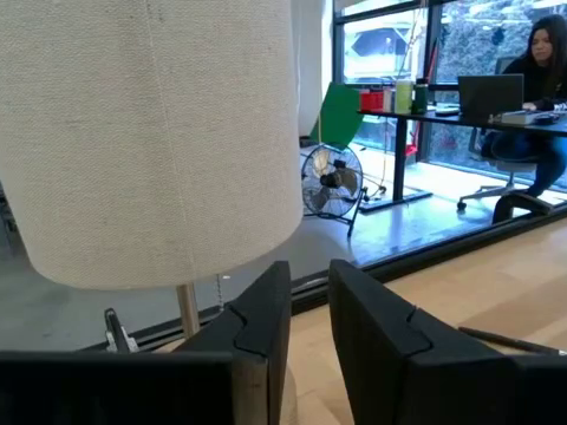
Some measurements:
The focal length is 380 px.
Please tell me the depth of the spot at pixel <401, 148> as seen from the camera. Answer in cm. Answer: 312.2 centimetres
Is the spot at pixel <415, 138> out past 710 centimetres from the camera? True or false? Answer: false
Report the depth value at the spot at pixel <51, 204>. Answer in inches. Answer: 6.0 inches
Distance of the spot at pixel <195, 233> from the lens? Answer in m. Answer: 0.163 metres
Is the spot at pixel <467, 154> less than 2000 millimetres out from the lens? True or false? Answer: false
